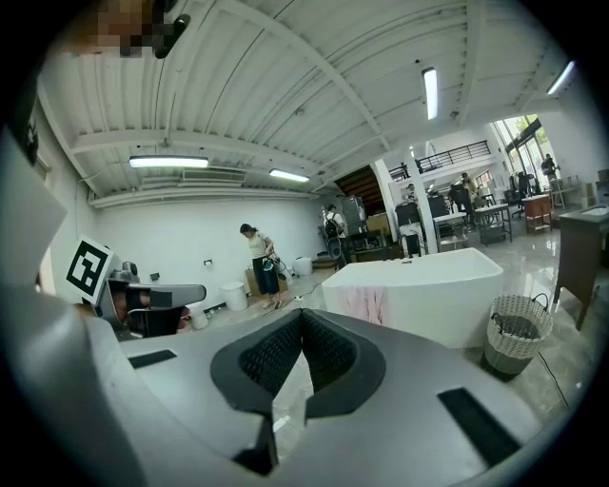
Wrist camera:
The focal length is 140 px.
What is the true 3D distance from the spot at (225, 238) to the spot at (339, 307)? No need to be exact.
297 centimeters.

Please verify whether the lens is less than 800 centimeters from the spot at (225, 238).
Yes.

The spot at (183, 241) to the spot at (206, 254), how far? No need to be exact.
56 centimeters.

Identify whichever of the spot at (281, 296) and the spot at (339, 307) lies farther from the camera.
The spot at (281, 296).

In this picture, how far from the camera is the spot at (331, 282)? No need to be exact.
136 centimeters.

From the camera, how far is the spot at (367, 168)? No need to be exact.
393 centimeters.

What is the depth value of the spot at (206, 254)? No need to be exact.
273 centimeters.

